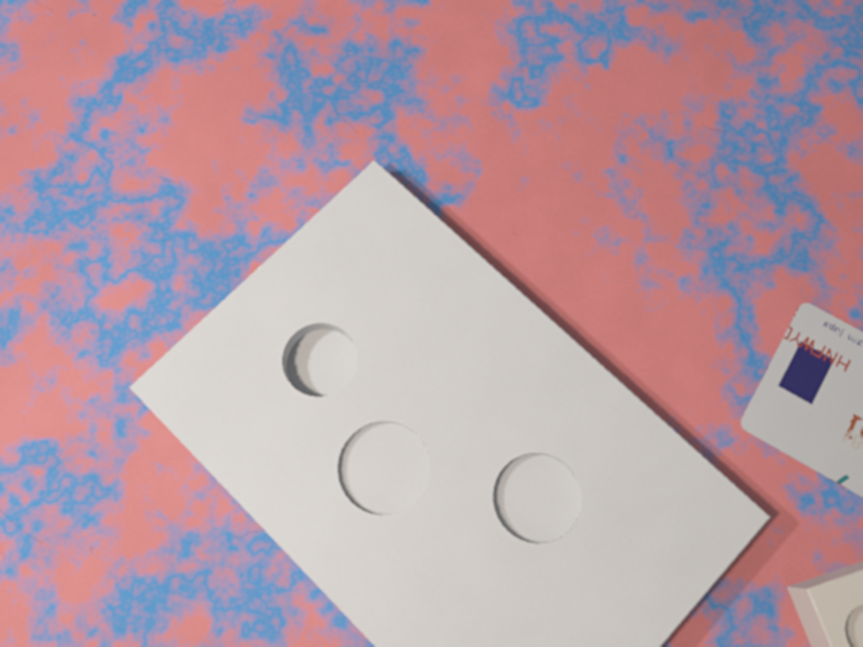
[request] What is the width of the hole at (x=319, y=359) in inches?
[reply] 1.0
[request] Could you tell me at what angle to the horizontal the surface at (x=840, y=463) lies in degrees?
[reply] 0
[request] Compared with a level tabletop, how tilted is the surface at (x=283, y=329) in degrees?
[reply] 1
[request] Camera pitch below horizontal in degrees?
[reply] 75
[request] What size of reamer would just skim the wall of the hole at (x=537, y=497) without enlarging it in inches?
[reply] 1.2
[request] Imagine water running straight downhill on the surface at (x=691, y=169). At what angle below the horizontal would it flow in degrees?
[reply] 0
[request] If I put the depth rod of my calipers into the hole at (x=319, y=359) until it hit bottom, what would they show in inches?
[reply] 0.4
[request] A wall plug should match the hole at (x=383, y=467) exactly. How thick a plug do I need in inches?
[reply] 1.2
